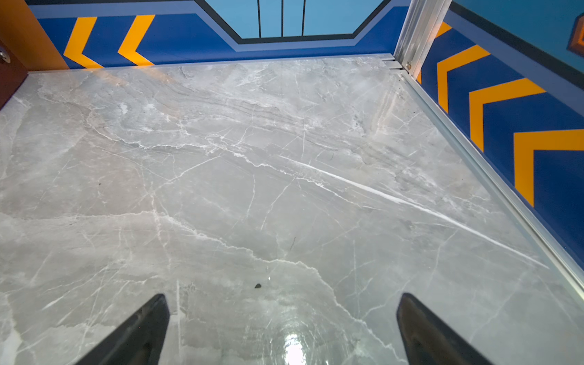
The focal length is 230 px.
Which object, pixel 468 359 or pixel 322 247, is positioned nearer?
pixel 468 359

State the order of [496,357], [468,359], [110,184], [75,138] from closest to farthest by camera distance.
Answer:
[468,359], [496,357], [110,184], [75,138]

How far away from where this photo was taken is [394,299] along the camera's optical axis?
0.168 meters

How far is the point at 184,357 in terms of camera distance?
5.58 inches

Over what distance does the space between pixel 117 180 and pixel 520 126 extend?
441 mm

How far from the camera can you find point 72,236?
0.182 m

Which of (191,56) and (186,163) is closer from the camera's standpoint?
(186,163)

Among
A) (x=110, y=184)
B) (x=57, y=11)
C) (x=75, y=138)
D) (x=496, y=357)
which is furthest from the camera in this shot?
(x=57, y=11)

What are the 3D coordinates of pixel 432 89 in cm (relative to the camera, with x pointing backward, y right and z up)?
(-40.0, 23.9, 15.0)

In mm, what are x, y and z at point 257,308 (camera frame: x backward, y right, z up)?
(-160, -24, -80)

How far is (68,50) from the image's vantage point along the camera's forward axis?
34.9 cm

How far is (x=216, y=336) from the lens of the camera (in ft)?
0.489

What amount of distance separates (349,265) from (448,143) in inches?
7.35

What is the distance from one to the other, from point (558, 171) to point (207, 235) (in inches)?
13.84

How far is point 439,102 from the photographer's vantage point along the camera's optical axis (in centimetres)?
38.7

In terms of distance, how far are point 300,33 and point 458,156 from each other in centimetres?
29.8

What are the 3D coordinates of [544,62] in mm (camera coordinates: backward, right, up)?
(-247, 263, 116)

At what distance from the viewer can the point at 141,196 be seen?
207 mm

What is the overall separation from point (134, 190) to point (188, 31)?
276 millimetres

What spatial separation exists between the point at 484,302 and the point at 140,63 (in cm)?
52.1

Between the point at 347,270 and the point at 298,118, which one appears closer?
the point at 347,270

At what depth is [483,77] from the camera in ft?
1.026

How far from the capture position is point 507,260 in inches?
7.46
